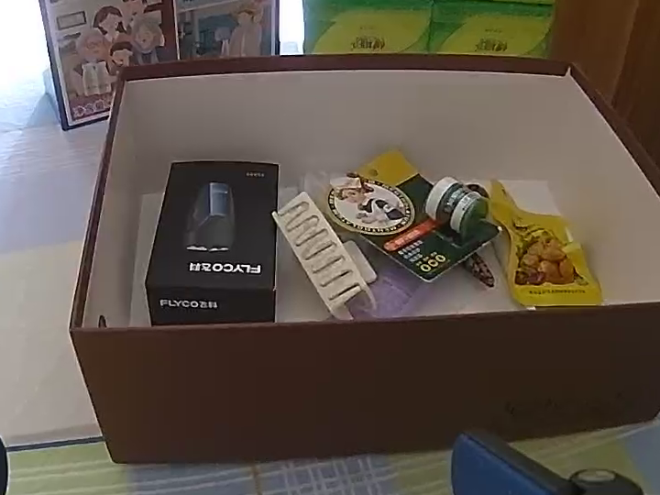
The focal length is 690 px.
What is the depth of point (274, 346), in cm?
30.3
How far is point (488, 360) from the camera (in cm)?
31.6
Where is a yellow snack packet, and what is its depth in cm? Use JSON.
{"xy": [546, 266], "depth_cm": 44.9}
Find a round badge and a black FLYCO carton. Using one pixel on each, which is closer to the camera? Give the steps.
Round badge: pixel (373, 208), depth ≈ 47.5 cm
Black FLYCO carton: pixel (210, 269), depth ≈ 42.7 cm
Compare the depths: 42.7 < 47.5
Closer: black FLYCO carton
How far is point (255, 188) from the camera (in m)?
0.482
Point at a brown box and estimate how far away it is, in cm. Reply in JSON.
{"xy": [281, 390], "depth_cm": 32.7}
